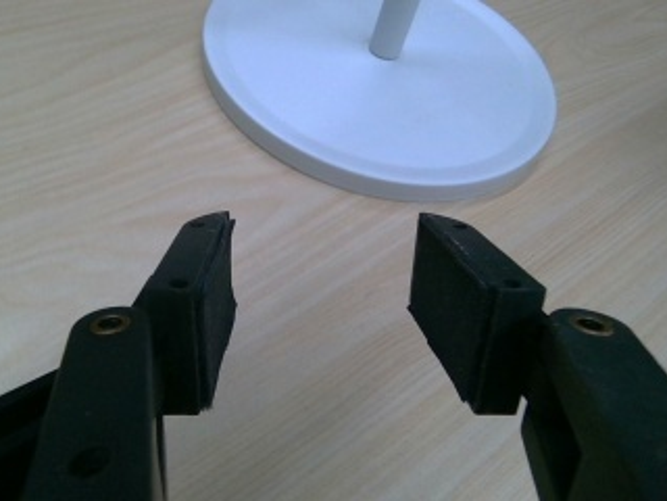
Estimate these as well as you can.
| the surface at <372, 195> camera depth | 21.6 centimetres |
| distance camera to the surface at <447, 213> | 22.2 centimetres |
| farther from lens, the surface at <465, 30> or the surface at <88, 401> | the surface at <465, 30> |
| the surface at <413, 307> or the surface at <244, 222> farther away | the surface at <244, 222> |
